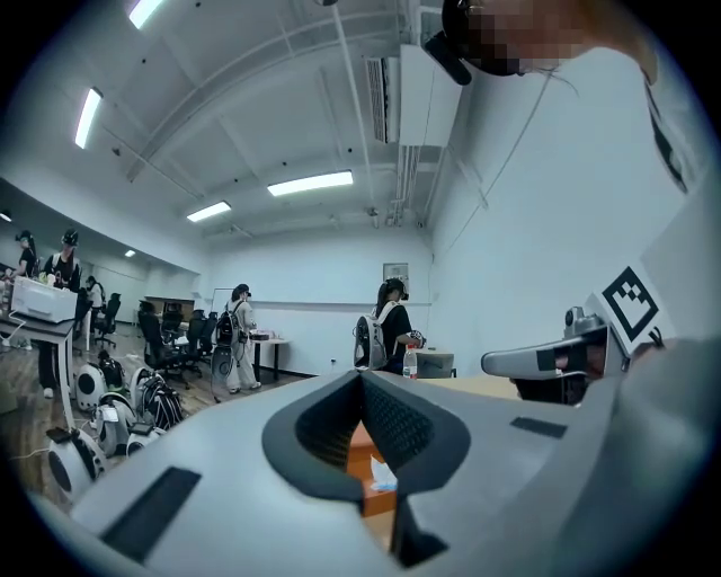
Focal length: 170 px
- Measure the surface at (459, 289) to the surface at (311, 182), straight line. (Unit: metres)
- It comes to 2.35 m.
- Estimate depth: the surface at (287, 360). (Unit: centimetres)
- 317 cm.
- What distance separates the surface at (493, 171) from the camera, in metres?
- Roughly 1.05 m from the viewpoint.
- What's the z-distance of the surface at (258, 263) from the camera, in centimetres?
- About 360 cm.
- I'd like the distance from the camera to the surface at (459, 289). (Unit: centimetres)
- Estimated at 194 cm.
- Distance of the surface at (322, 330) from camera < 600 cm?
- Yes.
